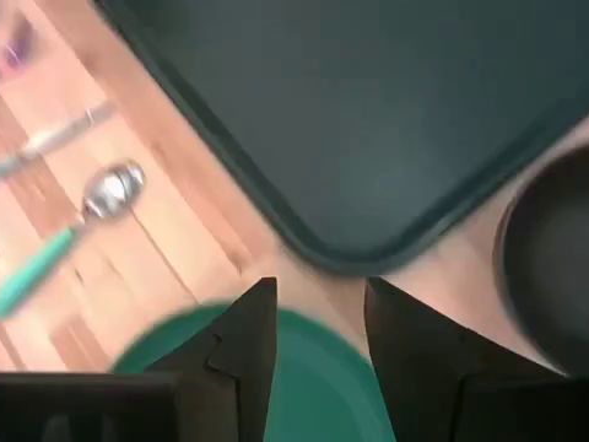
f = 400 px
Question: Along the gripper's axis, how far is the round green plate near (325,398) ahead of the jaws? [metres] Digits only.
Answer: 0.14

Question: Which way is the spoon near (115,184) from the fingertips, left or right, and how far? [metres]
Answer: left 0.16

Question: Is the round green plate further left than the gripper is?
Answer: nope

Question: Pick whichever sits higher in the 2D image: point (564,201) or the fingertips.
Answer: point (564,201)

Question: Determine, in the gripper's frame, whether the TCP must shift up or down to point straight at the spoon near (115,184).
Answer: down

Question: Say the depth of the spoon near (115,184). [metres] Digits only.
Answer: 0.35

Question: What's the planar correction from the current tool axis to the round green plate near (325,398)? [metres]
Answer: right 0.02, then down 0.17

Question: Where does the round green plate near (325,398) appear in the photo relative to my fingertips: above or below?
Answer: below

